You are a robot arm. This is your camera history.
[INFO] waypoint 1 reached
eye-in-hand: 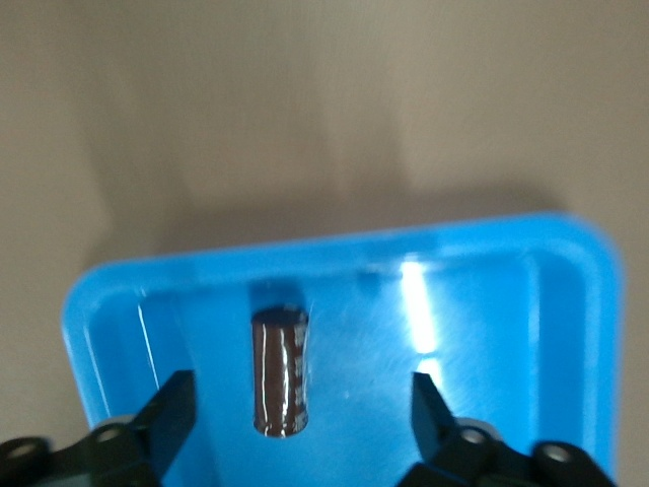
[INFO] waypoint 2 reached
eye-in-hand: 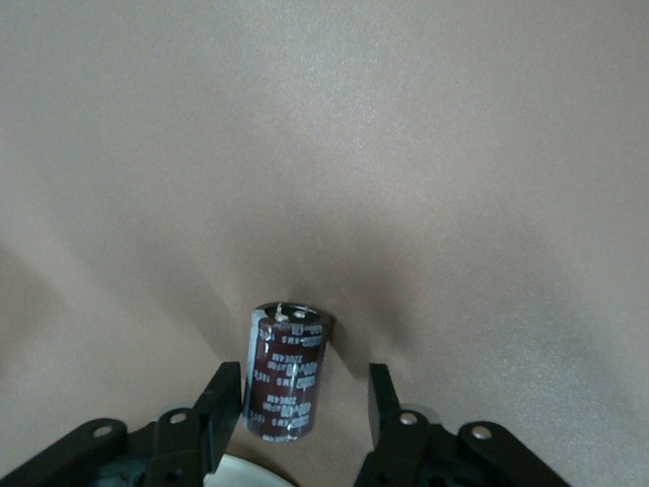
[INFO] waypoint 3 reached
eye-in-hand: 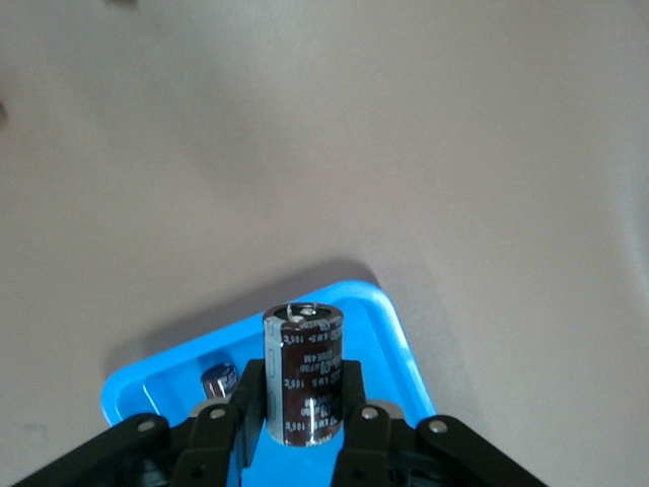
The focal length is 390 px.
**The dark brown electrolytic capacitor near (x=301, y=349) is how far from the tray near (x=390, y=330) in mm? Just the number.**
195

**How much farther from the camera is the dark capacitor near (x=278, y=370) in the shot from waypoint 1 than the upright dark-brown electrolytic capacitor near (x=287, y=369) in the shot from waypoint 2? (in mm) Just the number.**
50

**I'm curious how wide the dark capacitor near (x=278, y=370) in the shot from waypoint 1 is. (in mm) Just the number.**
26

